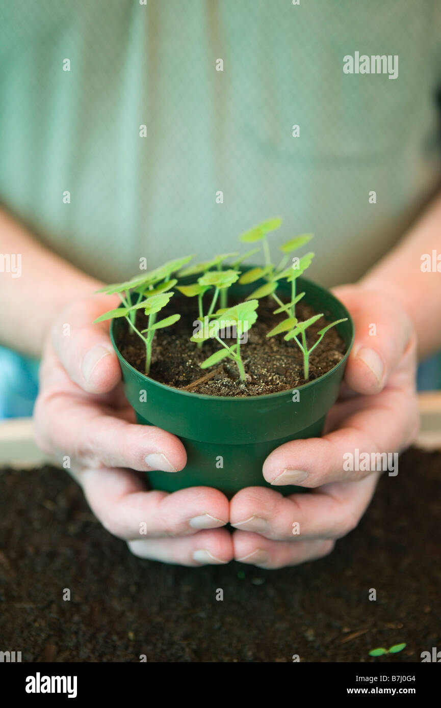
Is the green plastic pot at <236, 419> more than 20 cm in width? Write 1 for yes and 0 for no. 0
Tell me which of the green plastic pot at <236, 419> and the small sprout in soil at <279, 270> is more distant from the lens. Between the small sprout in soil at <279, 270> and the green plastic pot at <236, 419>, the one that lies farther from the camera is the small sprout in soil.
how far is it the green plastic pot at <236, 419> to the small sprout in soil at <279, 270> The green plastic pot at <236, 419> and the small sprout in soil at <279, 270> are 10.5 cm apart.
